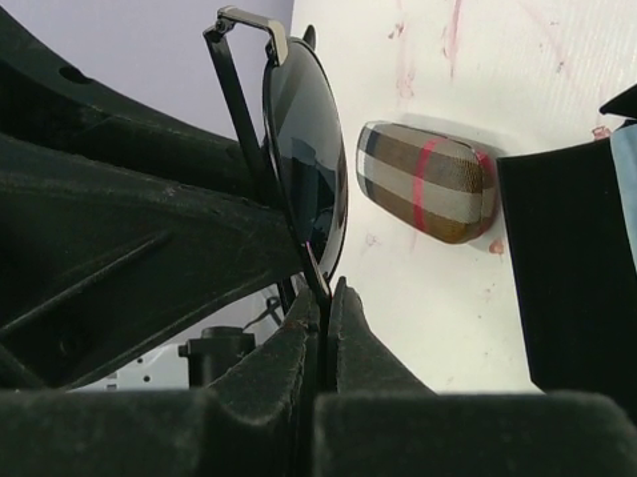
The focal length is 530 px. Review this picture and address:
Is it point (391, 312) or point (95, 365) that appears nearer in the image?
point (95, 365)

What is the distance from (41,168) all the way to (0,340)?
4.4 cm

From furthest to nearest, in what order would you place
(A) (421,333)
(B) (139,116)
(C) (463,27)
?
(A) (421,333) → (C) (463,27) → (B) (139,116)

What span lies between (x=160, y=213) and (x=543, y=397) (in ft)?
0.344

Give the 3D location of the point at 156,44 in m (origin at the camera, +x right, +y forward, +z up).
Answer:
(-0.213, 0.697, 0.256)

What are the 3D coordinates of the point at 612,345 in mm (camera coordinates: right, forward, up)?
(124, 213, -45)

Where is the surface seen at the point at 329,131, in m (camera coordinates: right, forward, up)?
(0.003, 0.148, 0.030)

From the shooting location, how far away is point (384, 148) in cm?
36.1

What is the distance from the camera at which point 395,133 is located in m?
0.354

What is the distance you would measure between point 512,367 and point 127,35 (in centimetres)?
62.6

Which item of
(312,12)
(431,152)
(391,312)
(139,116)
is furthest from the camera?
(312,12)

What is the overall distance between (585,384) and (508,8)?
21.3 centimetres

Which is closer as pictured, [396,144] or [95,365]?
[95,365]

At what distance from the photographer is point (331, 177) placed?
0.147m

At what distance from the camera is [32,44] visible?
151 mm

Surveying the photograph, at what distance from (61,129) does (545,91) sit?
9.18 inches

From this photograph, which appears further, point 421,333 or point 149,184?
point 421,333

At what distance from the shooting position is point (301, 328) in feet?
0.355

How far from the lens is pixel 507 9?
29.8 centimetres

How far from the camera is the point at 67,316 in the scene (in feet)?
0.457

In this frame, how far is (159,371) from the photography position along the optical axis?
1.607 ft

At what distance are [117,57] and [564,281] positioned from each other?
2.110ft

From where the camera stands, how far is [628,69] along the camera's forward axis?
0.222 meters
